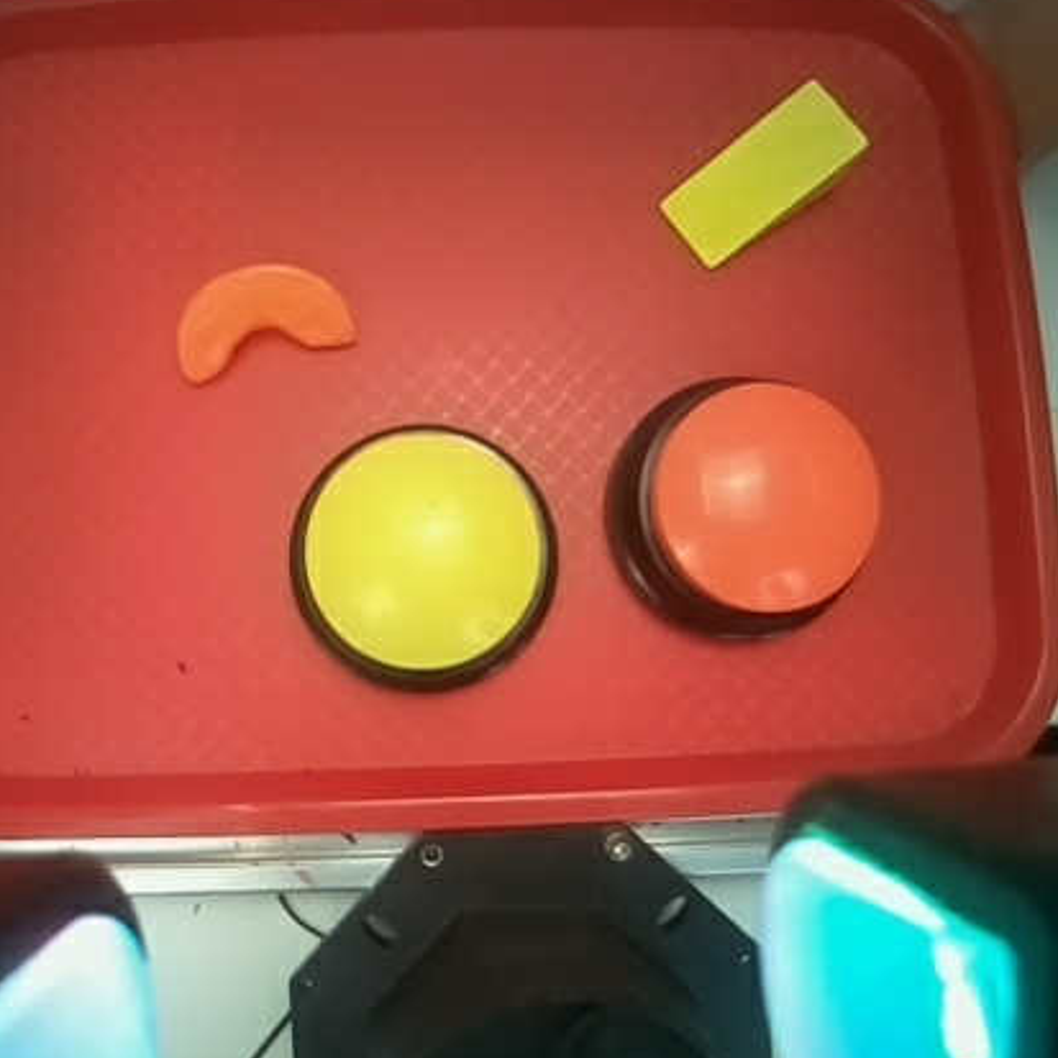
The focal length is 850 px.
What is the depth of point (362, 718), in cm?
28.4
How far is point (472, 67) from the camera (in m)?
0.30
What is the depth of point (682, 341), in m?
0.29
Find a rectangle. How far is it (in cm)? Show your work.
Position in the image: (764, 172)
Edges: (684, 241), (844, 113)
Apparent size = sqrt((844 - 684)^2 + (241 - 113)^2) = 205 px
Physical size ≈ 7.0 cm
Distance = focal length * physical size / apparent size = 850 * 7.0 / 205 = 29.0 cm
